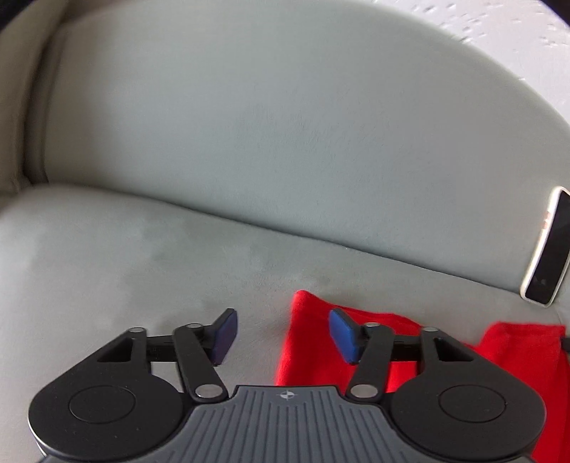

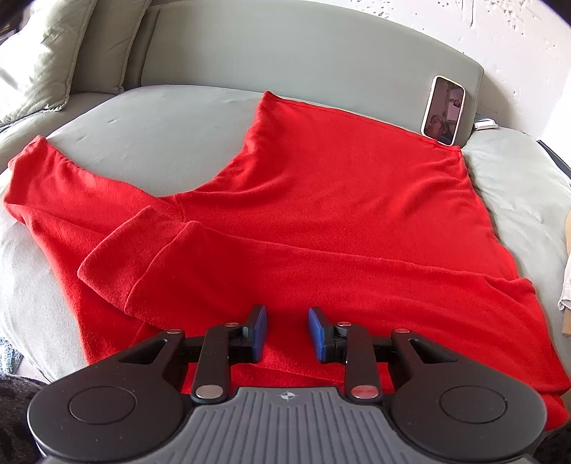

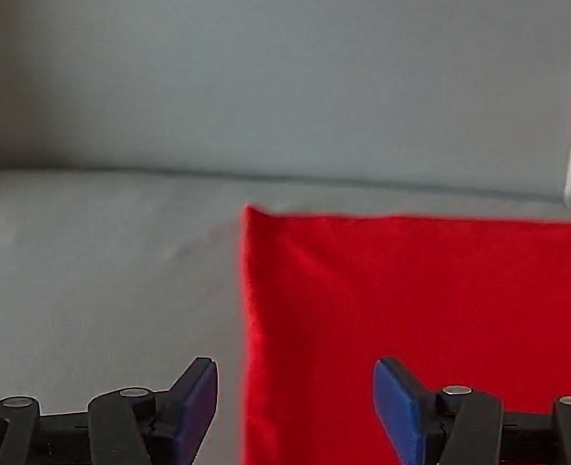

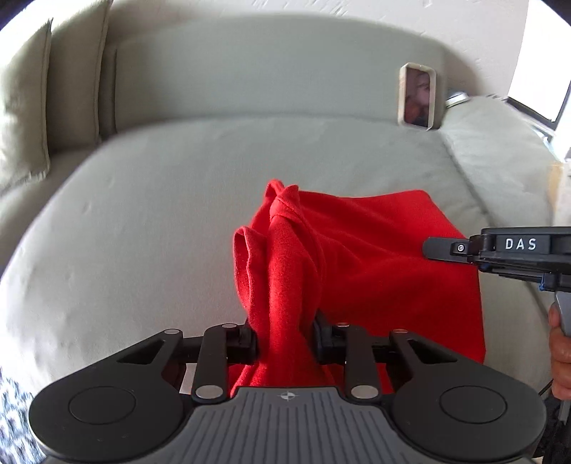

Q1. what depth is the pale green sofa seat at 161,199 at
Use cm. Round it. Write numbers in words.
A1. thirty-four centimetres

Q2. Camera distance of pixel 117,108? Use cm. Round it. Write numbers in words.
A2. fifty-seven centimetres

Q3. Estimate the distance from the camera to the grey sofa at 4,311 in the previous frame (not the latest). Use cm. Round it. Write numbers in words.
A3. thirty-eight centimetres

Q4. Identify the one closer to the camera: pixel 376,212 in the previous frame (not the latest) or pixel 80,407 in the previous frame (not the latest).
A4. pixel 80,407 in the previous frame (not the latest)

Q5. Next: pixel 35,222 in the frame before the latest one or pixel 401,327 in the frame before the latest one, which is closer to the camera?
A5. pixel 401,327 in the frame before the latest one

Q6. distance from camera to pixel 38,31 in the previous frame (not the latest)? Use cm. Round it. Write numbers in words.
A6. fifty-three centimetres

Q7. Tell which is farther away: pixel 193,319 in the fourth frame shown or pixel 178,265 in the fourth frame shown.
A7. pixel 178,265 in the fourth frame shown

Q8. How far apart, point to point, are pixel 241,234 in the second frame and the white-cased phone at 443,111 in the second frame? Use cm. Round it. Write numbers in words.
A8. fifty-four centimetres

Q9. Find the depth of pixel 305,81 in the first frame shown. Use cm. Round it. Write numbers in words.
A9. twenty-two centimetres

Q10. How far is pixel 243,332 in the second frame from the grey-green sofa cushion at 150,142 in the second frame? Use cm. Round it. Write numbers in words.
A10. thirty-one centimetres

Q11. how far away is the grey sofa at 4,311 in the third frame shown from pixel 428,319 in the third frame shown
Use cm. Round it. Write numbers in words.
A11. thirty-three centimetres

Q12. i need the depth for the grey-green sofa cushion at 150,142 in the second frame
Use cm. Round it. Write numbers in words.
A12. thirty centimetres

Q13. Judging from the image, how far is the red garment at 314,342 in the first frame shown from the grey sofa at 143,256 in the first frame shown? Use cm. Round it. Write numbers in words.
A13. fifteen centimetres

